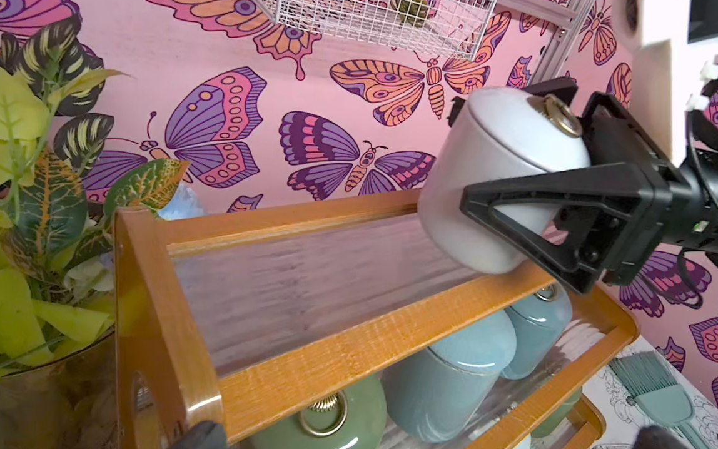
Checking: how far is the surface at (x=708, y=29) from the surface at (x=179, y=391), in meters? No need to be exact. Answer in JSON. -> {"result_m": 0.23}
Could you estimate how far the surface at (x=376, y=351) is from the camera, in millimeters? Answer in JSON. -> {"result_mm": 182}
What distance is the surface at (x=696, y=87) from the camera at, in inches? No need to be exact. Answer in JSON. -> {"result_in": 6}
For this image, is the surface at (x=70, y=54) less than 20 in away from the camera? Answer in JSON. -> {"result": true}
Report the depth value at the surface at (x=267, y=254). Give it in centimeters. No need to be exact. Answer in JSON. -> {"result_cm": 22}
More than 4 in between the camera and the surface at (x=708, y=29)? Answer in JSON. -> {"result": true}
